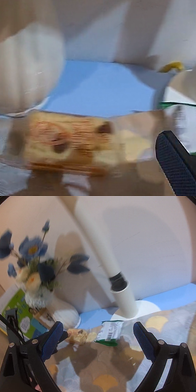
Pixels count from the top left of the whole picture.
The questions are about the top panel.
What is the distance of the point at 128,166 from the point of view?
0.188 m

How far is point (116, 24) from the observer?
23.3 cm

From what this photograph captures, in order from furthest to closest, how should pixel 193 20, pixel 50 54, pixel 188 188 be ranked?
1. pixel 193 20
2. pixel 50 54
3. pixel 188 188

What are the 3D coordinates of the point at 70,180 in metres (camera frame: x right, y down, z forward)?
(-0.021, 0.070, 0.171)

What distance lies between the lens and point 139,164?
191 millimetres

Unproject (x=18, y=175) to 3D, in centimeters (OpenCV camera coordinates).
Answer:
(-6.4, 6.7, 16.2)

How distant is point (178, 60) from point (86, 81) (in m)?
0.145

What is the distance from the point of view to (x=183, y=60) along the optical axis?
0.300 meters

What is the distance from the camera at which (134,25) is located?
0.778 feet

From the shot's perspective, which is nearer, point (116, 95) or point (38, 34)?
point (38, 34)

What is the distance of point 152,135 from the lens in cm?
21.0

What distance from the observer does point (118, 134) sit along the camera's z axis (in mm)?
209

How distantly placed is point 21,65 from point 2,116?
8.5cm

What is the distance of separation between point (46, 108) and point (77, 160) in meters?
0.083

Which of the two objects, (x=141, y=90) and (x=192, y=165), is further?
(x=141, y=90)

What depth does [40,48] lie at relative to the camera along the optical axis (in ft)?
0.467

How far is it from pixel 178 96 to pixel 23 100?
7.10 inches
